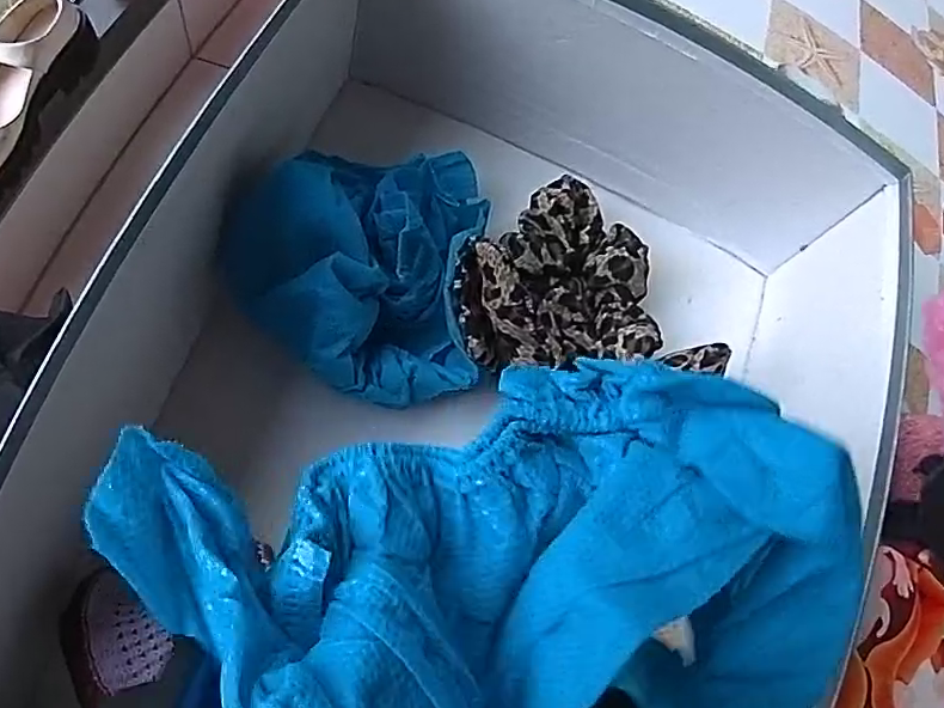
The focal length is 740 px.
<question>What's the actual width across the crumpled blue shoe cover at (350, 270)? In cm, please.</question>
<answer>7.4 cm</answer>
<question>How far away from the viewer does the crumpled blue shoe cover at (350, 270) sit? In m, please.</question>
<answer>0.208 m</answer>
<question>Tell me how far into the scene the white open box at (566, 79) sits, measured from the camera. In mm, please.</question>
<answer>232 mm</answer>
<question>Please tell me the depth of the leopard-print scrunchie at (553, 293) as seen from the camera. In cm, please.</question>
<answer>23.9 cm</answer>
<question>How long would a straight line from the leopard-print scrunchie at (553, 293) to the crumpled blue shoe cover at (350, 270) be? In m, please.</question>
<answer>0.074 m</answer>
